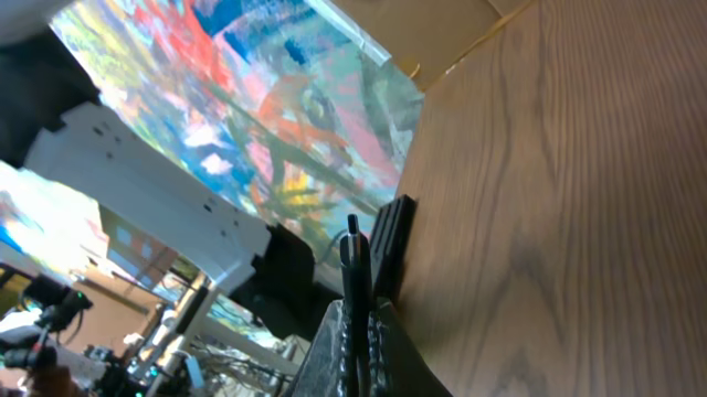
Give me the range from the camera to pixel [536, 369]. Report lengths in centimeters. About 24.3 centimeters.
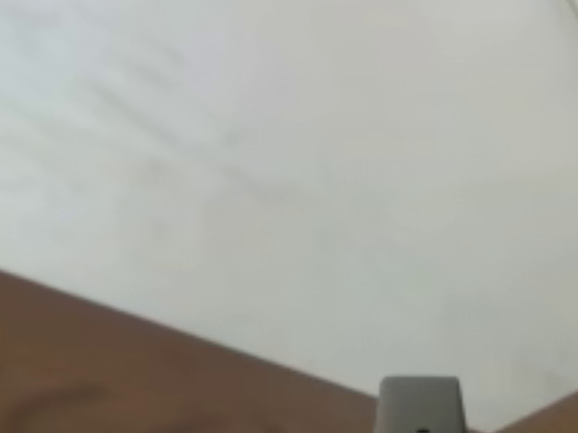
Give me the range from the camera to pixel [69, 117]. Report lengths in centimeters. About 50.4 centimeters.
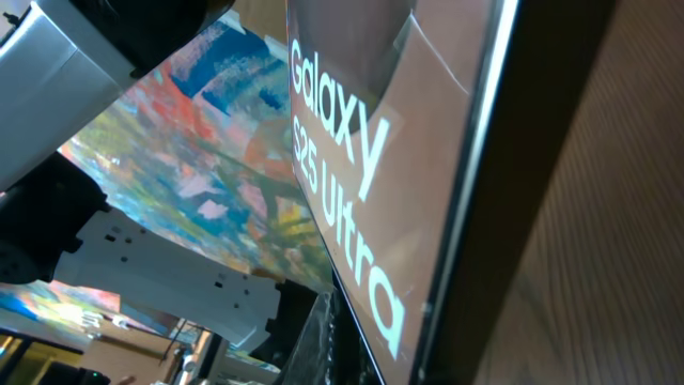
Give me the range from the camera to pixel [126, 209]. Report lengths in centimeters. About 147.3 centimeters.
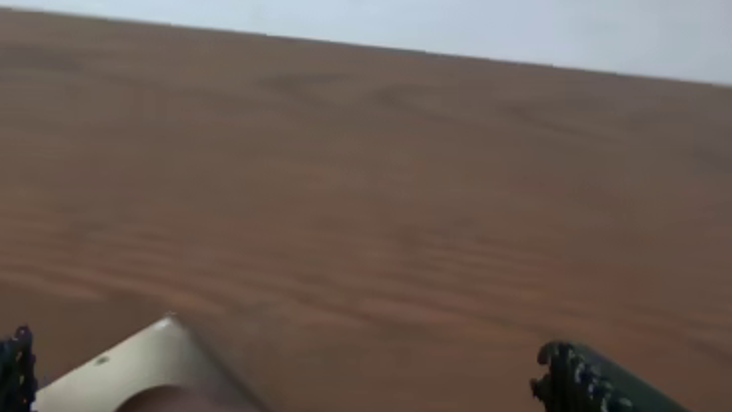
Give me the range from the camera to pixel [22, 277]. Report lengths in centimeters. About 31.1 centimeters.
